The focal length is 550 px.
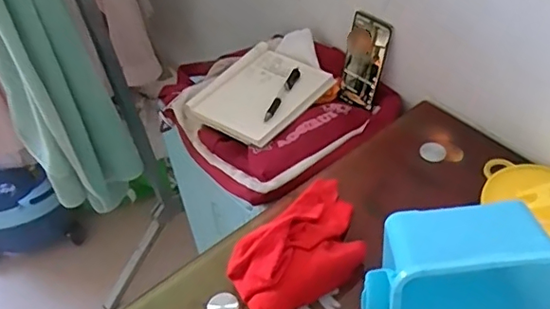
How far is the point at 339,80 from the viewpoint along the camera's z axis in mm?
903

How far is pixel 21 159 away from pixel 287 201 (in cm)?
91.0

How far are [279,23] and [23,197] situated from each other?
80.6 cm

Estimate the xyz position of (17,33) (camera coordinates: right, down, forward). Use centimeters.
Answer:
(-39.6, -18.6, 84.7)

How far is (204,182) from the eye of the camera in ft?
3.308

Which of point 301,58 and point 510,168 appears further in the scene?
point 301,58

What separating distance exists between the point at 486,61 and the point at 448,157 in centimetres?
13.6

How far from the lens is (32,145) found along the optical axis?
100.9cm

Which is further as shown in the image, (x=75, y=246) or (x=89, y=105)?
(x=75, y=246)

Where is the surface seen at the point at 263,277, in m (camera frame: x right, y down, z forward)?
(-0.012, 0.127, 0.571)

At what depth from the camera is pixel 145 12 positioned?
1.328 m

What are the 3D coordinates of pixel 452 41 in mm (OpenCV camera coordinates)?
(246, -157, 760)

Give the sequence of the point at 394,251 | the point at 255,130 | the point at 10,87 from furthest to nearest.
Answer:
the point at 10,87
the point at 255,130
the point at 394,251

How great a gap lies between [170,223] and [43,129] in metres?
0.474

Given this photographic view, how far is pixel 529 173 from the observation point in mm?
681

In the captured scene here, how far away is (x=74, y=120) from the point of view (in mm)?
987

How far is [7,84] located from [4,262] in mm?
778

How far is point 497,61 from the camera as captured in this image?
0.709 meters

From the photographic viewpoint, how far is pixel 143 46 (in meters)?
1.246

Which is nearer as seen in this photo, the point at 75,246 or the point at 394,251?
the point at 394,251

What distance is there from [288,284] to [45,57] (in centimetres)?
59.3

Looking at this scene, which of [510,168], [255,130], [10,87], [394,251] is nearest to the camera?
[394,251]

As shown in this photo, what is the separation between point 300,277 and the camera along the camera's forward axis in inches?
22.63
